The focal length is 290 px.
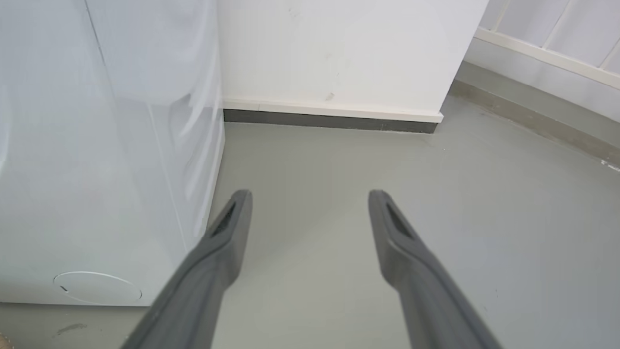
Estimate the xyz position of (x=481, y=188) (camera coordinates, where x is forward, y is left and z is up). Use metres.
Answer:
(0.817, -0.478, -0.040)

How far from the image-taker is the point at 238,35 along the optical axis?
768 mm

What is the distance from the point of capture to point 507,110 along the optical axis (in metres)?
1.16

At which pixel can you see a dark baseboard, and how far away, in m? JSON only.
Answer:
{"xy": [330, 119], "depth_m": 0.935}

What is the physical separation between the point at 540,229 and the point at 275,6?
33.79 inches

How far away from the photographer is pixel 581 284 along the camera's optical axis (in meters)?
0.61

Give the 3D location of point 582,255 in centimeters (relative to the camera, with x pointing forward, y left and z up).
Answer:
(67.0, -63.9, -19.1)

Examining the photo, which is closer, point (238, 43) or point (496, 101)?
point (238, 43)

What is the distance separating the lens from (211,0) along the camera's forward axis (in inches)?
23.22

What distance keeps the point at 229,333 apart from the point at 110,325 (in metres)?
0.19

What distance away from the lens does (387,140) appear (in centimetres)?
94.6

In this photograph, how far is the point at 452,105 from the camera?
118.7 cm

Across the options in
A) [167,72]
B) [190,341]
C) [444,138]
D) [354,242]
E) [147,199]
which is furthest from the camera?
[444,138]

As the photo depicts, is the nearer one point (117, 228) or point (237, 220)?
point (237, 220)

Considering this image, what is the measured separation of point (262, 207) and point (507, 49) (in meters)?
1.33

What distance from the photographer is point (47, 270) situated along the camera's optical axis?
1.182 ft

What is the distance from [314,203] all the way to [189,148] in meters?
0.34

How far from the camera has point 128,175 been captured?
0.865ft
